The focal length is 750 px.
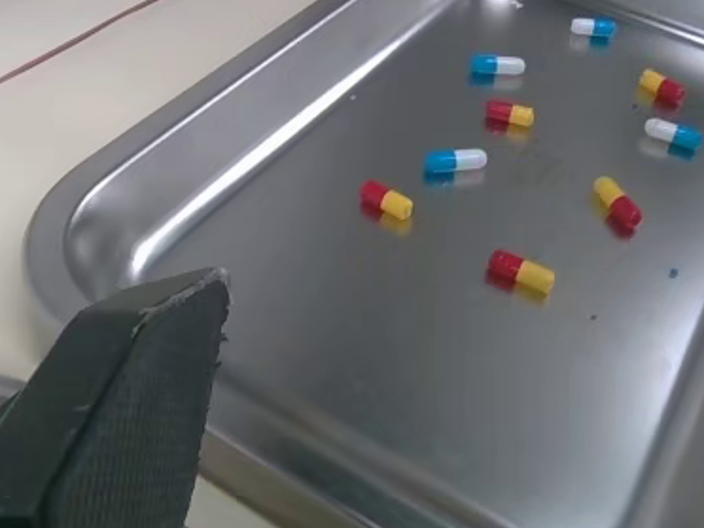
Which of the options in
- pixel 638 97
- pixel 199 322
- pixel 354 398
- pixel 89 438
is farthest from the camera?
pixel 638 97

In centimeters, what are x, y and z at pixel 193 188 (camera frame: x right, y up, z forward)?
(-5.2, 2.5, 25.1)

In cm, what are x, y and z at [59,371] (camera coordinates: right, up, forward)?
(-2.7, -1.0, 7.2)

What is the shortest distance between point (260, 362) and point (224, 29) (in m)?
0.17

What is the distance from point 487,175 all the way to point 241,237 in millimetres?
90

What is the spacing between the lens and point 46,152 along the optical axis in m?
0.26

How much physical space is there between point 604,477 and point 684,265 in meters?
0.09

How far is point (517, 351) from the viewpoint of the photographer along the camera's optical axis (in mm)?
215

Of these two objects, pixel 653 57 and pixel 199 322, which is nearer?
pixel 199 322

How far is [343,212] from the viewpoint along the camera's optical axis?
25.1 cm

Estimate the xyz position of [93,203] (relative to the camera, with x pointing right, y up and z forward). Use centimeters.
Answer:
(-7.4, 1.7, 22.2)

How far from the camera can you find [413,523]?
16.1 cm

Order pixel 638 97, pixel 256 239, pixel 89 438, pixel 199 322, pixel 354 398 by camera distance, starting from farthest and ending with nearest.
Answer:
1. pixel 638 97
2. pixel 256 239
3. pixel 354 398
4. pixel 199 322
5. pixel 89 438

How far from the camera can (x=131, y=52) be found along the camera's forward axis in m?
0.31

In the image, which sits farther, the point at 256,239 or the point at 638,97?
the point at 638,97

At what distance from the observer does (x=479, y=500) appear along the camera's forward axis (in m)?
0.18

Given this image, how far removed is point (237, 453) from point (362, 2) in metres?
0.21

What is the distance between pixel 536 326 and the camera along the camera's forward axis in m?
0.22

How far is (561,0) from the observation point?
35.1cm

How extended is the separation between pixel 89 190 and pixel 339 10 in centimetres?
13.3

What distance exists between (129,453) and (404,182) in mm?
199

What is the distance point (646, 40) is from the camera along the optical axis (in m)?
0.33

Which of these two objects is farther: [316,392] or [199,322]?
[316,392]
